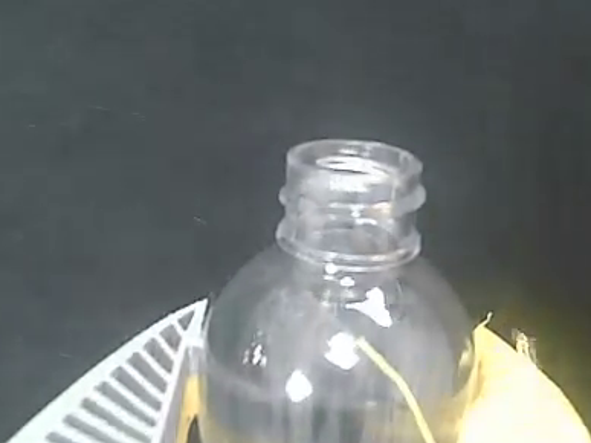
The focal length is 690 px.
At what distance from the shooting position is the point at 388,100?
8.55 inches

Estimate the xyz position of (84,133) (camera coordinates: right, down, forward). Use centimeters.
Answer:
(-6.9, -2.9, 22.7)

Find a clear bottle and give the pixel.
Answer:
(338, 368)

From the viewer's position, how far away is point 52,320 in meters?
0.232

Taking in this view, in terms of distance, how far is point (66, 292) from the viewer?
23.1 cm

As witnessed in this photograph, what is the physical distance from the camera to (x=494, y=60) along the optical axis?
213mm

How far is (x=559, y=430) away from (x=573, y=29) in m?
0.151

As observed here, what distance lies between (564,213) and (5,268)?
18.1 centimetres

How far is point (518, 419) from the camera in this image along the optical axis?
100 mm

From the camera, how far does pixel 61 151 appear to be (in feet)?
0.747

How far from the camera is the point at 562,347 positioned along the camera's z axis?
0.712 feet

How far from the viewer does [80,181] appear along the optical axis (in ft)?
0.748

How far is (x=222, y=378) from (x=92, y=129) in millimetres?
141

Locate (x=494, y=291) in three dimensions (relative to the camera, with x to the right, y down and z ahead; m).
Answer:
(0.062, 0.022, 0.218)
